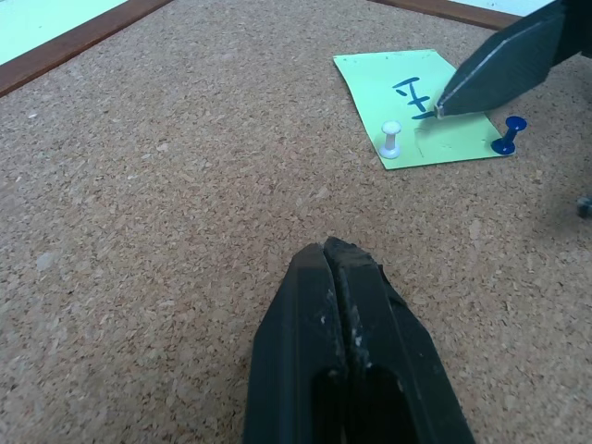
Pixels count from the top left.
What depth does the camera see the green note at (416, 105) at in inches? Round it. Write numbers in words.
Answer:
Six inches
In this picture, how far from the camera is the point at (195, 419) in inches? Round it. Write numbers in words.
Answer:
Three inches
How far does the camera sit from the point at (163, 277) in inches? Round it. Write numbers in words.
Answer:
Four inches
